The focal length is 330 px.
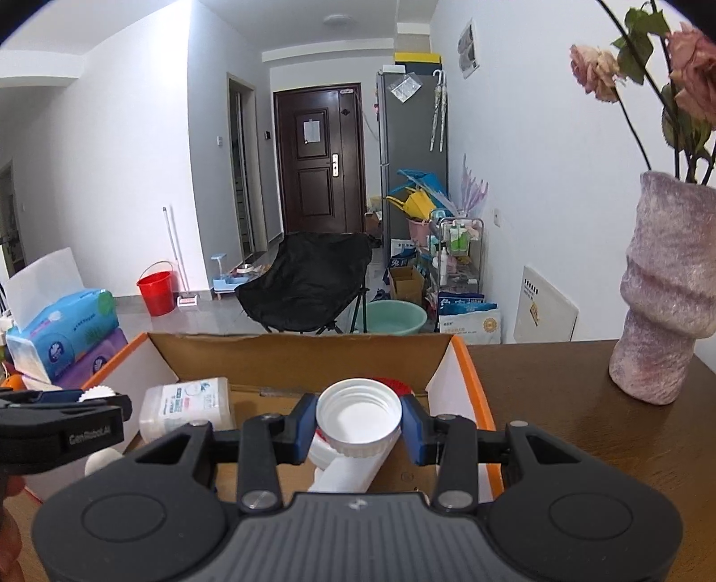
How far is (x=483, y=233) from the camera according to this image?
5.725ft

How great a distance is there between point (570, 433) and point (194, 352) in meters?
0.390

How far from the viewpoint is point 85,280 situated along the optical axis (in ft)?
8.488

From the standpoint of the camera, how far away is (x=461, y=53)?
1528 millimetres

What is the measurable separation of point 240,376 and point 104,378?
0.147m

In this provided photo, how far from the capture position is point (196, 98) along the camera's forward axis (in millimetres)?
2034

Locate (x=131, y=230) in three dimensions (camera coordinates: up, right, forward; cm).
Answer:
(81.8, -202.2, 236.3)

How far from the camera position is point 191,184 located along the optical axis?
7.262ft

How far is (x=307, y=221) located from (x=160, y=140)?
2657 mm

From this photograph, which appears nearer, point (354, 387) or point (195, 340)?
point (354, 387)

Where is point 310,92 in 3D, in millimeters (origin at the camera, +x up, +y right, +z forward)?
(3114, -660, 3674)

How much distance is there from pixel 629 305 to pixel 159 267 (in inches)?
121.24

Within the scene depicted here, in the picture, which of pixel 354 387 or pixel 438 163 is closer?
pixel 354 387

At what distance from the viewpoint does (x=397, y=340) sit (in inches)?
11.83

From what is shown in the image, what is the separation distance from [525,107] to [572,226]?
1.914 feet

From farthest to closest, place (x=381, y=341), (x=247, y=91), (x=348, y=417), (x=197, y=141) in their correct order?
(x=247, y=91), (x=197, y=141), (x=381, y=341), (x=348, y=417)

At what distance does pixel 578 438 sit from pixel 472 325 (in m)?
1.292

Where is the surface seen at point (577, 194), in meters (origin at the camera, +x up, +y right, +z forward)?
(0.386, 0.654, 0.788)

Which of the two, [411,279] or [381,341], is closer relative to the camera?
[381,341]

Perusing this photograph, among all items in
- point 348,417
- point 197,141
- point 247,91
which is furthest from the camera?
point 247,91

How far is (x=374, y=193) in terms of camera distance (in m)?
4.310

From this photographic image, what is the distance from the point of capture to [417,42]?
97.02 inches

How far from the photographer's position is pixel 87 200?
2.215 metres
